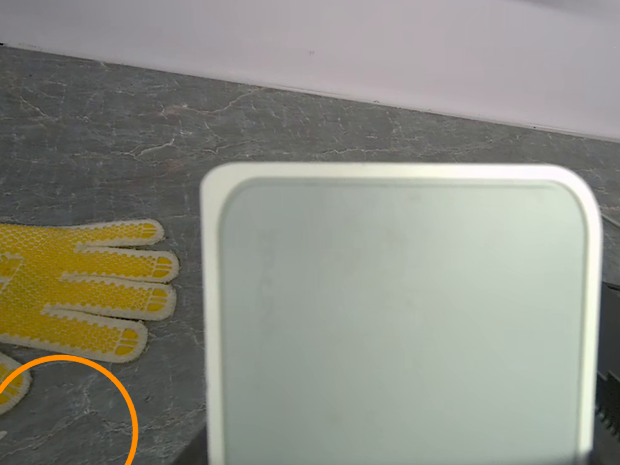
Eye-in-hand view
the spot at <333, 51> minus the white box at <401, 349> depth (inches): 19.9
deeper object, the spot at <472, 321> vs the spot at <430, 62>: spot at <430, 62>
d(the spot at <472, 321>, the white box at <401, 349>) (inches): 0.5
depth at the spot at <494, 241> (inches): 2.7
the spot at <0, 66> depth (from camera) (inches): 21.4
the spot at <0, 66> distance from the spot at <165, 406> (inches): 16.9
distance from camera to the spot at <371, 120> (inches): 22.9
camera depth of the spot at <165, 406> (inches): 13.8
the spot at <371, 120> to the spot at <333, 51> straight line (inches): 4.1
